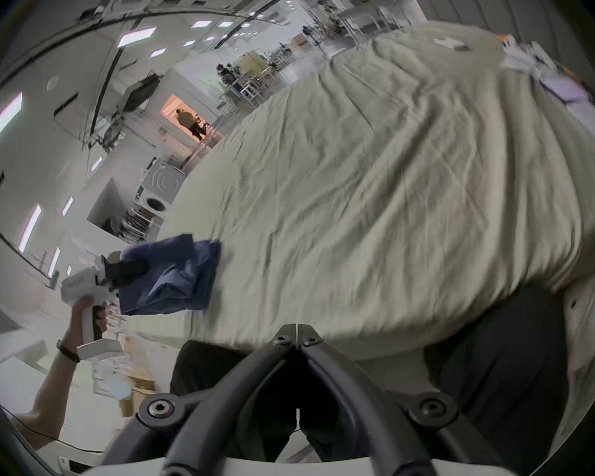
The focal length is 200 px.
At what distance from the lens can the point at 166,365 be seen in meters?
1.346

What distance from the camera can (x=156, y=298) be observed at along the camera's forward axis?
278 mm

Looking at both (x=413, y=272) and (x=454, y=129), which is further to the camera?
(x=454, y=129)

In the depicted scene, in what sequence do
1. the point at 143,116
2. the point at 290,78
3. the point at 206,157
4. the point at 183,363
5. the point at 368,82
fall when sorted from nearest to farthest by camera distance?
the point at 183,363, the point at 368,82, the point at 206,157, the point at 290,78, the point at 143,116

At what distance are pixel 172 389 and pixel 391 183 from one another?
0.480 m

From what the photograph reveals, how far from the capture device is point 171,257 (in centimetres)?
33.3

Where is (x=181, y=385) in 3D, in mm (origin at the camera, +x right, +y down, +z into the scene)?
(-202, 253, 240)

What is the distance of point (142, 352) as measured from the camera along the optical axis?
1786 millimetres

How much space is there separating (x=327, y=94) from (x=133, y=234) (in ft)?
26.390

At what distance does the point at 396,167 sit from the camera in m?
0.220

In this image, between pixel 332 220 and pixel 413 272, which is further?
pixel 332 220

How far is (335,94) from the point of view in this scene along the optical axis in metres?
0.426

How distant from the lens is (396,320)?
14.9 centimetres

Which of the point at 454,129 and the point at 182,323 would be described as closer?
the point at 454,129

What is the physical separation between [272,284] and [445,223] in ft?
0.708

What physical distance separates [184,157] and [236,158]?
799.0cm

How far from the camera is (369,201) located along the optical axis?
223mm

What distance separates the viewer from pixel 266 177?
41.1 centimetres

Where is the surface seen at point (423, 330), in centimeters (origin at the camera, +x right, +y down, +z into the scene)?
(11.2, 8.1, 13.9)

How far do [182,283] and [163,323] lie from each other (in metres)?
0.290

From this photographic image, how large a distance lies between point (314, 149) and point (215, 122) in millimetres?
7636

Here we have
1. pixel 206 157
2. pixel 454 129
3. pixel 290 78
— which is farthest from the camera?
pixel 290 78

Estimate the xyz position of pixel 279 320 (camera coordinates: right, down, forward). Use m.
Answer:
(-0.022, 0.100, 0.224)
